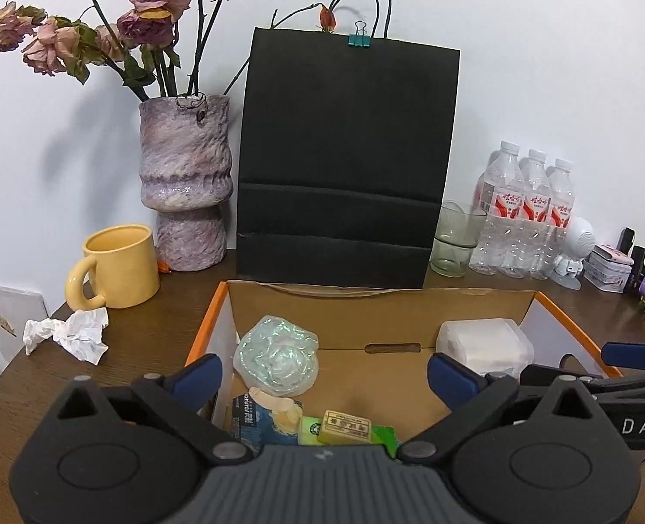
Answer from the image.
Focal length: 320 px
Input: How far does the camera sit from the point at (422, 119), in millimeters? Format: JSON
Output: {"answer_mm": 344}
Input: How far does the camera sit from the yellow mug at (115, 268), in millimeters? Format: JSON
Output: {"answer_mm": 312}
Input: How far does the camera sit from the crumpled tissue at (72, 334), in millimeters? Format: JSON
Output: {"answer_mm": 255}
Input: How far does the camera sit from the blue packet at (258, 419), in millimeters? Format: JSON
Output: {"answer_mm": 192}
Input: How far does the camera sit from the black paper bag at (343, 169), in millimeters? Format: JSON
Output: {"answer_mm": 374}
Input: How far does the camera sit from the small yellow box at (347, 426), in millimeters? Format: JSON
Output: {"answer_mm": 181}
